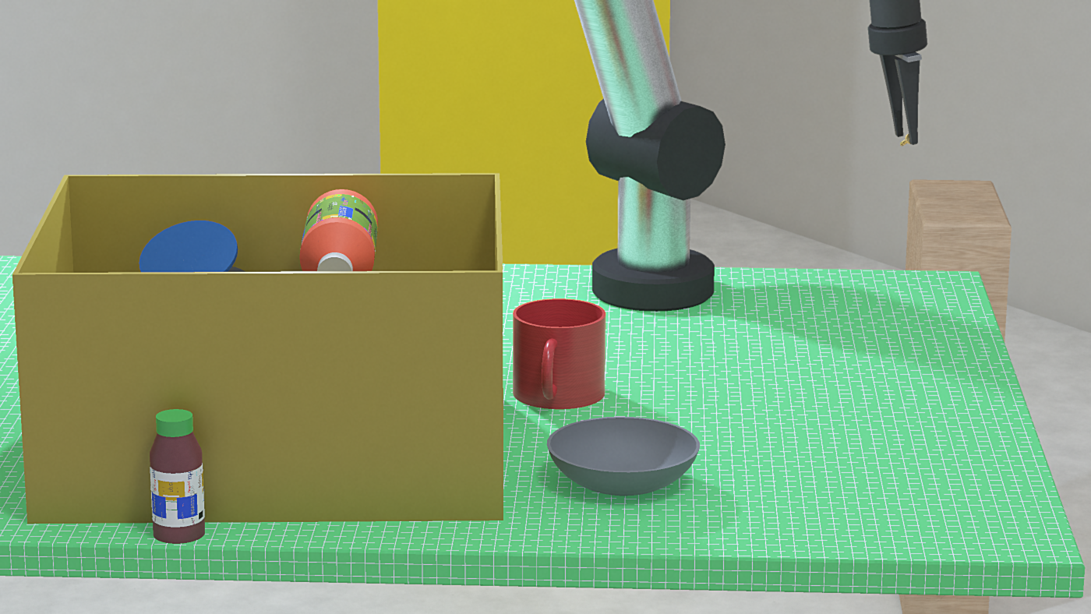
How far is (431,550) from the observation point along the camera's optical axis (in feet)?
7.357

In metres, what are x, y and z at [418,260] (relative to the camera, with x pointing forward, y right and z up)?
(2.537, -0.118, 0.043)

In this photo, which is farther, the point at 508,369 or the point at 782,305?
the point at 782,305

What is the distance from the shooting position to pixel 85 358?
2.247m

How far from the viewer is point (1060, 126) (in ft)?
16.243

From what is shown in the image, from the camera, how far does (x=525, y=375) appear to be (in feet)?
8.396

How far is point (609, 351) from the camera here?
2712 millimetres

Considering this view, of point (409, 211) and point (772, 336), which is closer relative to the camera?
point (409, 211)

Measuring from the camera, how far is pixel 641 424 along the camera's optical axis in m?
2.429

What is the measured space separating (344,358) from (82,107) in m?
2.787

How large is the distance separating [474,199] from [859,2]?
2.902 meters

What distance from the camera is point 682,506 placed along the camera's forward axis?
2.334 meters

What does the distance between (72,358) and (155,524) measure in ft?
0.504

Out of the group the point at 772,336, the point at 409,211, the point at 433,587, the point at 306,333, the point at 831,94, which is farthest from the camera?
the point at 831,94

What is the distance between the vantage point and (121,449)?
2273 mm

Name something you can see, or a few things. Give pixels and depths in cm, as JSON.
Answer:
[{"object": "coaster", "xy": [190, 248], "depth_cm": 245.3}, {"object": "bottle", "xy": [176, 479], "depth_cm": 223.5}]

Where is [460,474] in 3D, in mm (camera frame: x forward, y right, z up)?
(2288, -72, -141)

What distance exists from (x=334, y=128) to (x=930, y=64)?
1.151 m
